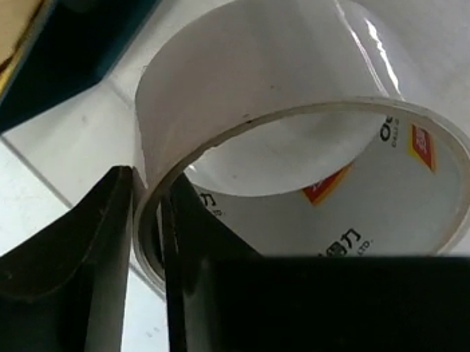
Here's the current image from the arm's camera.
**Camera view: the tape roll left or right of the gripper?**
Relative to my fingers, the tape roll is on my right.

